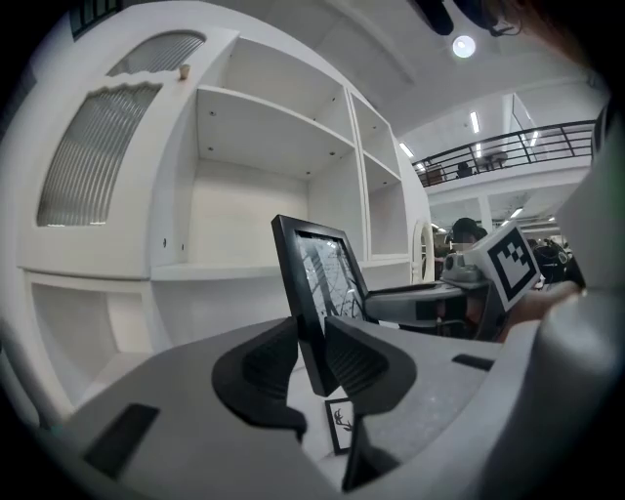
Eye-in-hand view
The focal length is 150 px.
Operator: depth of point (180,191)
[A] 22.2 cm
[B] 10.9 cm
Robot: A
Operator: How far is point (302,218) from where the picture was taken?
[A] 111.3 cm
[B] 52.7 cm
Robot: B
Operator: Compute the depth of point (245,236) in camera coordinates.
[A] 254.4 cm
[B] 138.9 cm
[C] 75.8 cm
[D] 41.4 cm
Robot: D
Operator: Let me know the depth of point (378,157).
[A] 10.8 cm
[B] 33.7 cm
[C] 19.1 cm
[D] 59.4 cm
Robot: D
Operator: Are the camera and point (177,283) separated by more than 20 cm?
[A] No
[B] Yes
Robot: B
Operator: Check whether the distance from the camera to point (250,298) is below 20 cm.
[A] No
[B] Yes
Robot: A
